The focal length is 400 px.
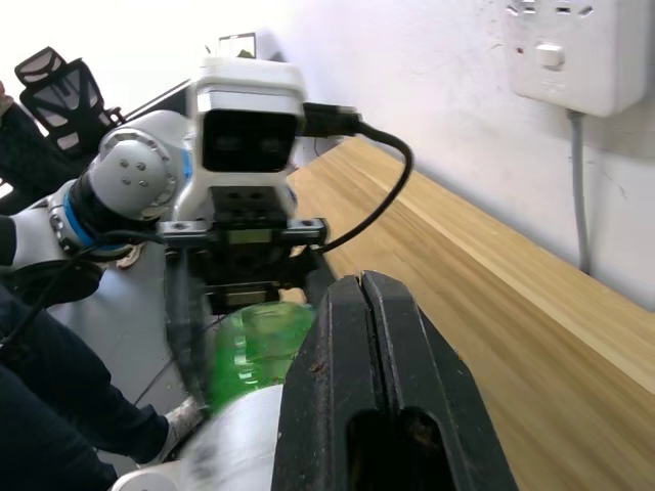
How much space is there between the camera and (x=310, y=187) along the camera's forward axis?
2.145 ft

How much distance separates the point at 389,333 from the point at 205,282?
0.413 ft

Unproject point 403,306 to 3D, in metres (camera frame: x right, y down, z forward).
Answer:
(0.015, 0.012, 0.078)

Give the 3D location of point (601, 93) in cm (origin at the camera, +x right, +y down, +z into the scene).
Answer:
(15.6, -8.6, 22.5)

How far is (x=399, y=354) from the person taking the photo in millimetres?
67

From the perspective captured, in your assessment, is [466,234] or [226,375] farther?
[466,234]

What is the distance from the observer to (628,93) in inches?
8.54

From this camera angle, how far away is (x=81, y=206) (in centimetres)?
29.0

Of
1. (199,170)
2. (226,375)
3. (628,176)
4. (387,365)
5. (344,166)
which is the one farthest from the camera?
(344,166)

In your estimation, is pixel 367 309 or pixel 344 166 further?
pixel 344 166

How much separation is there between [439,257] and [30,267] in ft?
1.20

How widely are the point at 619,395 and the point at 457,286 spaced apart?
152 mm

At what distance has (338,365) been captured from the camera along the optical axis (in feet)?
0.21

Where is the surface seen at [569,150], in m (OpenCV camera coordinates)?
(0.195, -0.075, 0.320)

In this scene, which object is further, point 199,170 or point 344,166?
point 344,166

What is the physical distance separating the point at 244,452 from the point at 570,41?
0.27m

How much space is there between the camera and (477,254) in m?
0.41

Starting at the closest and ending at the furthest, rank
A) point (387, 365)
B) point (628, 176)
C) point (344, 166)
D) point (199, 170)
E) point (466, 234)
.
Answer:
point (387, 365) → point (199, 170) → point (628, 176) → point (466, 234) → point (344, 166)

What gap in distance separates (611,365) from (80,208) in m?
0.40

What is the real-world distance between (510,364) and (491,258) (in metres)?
0.12

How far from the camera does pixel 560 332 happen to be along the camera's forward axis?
312 mm

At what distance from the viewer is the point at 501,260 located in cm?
38.7

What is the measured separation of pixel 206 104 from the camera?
0.491ft
